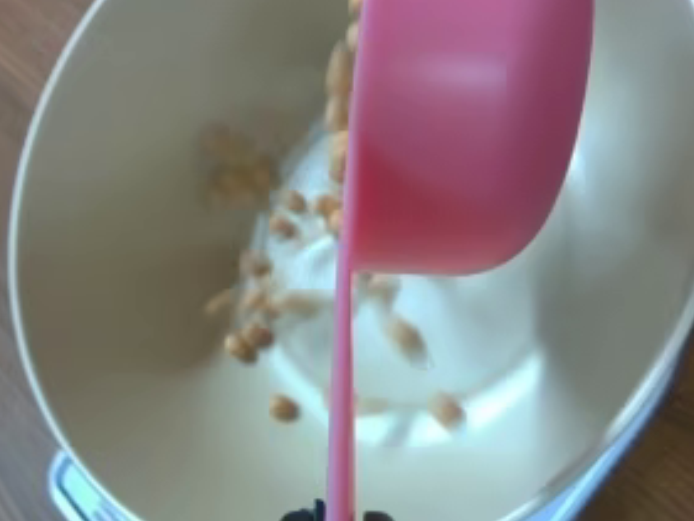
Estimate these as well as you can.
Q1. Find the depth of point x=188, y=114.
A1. Approximately 23.8 cm.

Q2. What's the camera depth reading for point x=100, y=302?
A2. Its depth is about 21.7 cm.

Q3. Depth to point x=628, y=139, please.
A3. Around 18.8 cm.

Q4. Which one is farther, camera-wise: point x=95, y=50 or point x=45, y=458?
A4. point x=45, y=458

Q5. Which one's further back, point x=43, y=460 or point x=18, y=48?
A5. Point x=18, y=48 is further away.

